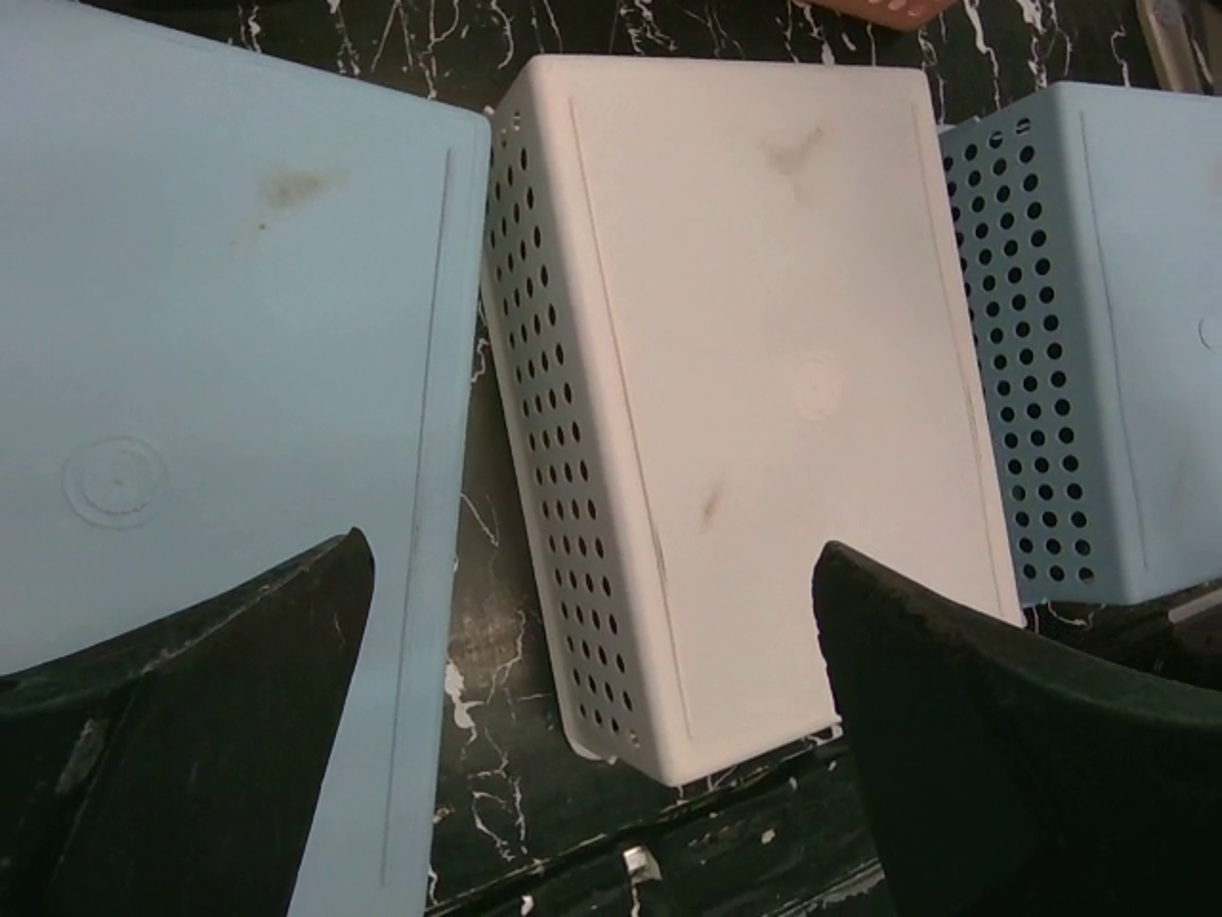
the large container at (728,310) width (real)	0.21 m
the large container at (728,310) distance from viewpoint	0.28 m
